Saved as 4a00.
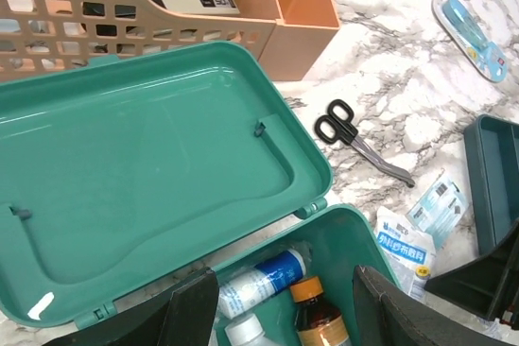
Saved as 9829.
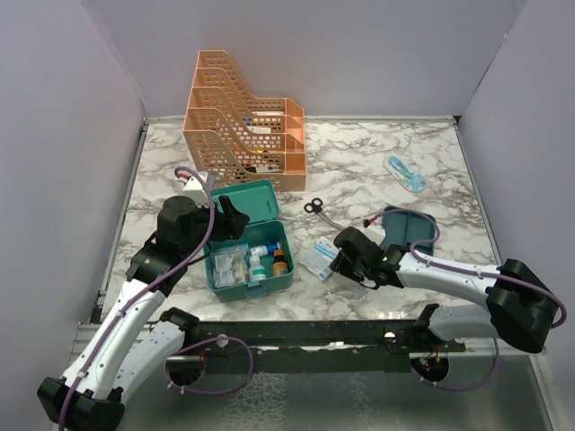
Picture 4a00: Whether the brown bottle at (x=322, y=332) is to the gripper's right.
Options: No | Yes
Yes
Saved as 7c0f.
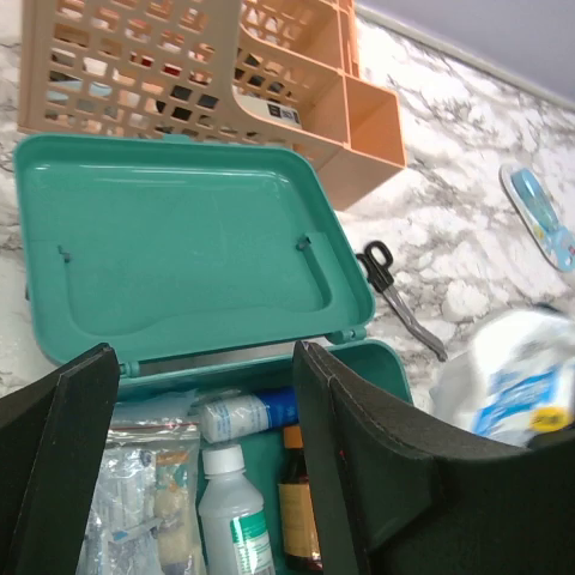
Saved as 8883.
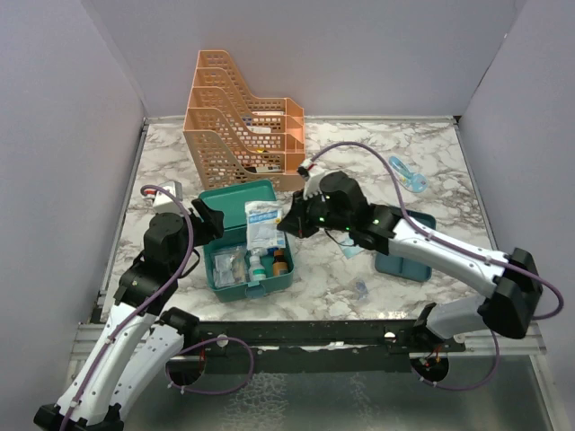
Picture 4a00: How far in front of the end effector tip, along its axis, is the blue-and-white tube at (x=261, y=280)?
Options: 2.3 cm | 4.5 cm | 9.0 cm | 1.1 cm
9.0 cm
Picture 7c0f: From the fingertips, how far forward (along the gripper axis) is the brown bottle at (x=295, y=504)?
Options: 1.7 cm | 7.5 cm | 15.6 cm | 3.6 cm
1.7 cm
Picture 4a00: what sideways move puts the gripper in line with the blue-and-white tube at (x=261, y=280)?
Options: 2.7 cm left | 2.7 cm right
2.7 cm left
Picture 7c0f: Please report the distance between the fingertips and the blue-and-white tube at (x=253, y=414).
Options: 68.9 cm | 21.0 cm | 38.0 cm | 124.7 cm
21.0 cm
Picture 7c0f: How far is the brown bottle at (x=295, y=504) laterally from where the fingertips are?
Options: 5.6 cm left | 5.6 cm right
5.6 cm right
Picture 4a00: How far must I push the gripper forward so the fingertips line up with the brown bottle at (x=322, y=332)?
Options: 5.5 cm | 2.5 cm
5.5 cm
